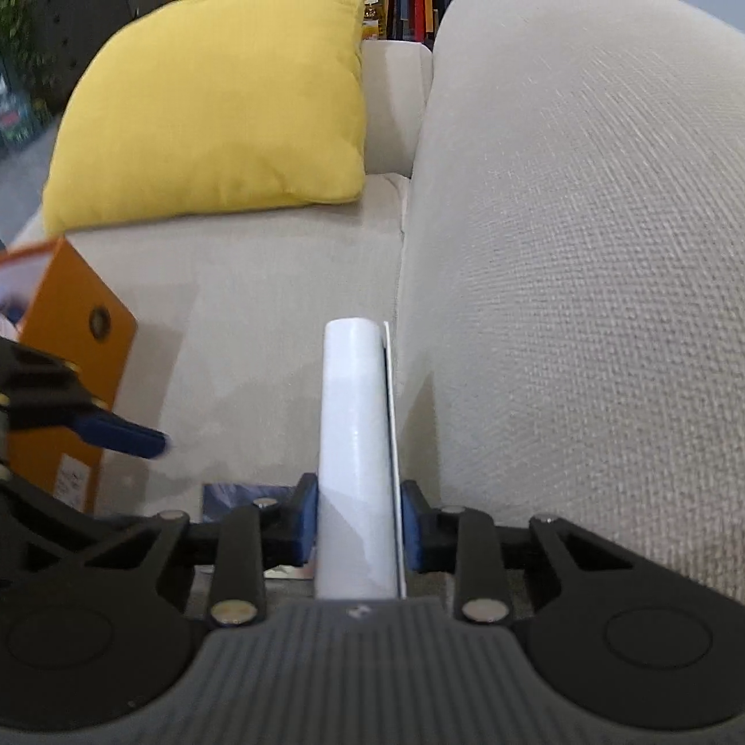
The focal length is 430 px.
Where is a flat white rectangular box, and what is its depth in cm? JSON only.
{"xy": [354, 436], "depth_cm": 13.6}
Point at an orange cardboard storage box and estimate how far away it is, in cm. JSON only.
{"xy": [76, 344], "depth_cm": 25.2}
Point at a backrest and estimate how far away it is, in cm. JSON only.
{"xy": [626, 287], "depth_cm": 9.8}
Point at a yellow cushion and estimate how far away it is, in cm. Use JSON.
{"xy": [219, 109], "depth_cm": 32.2}
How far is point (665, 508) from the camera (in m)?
0.07
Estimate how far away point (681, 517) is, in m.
0.07
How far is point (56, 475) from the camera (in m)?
0.22
